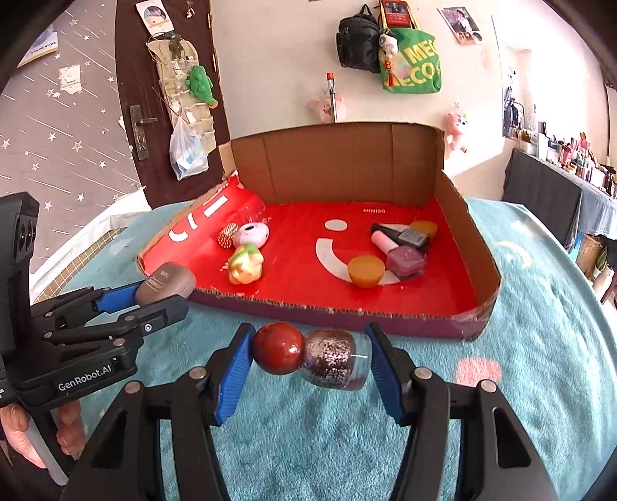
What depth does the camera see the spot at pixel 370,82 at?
about 96.9 centimetres
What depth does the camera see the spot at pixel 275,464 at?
about 11.4 centimetres
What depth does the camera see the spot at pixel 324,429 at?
about 13.3 centimetres
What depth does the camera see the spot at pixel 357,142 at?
about 32.0 centimetres
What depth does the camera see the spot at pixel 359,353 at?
about 9.5 centimetres
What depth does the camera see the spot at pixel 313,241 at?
about 30.6 centimetres
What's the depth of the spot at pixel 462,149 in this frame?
about 100.9 centimetres
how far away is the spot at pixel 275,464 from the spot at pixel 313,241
about 25.3 centimetres
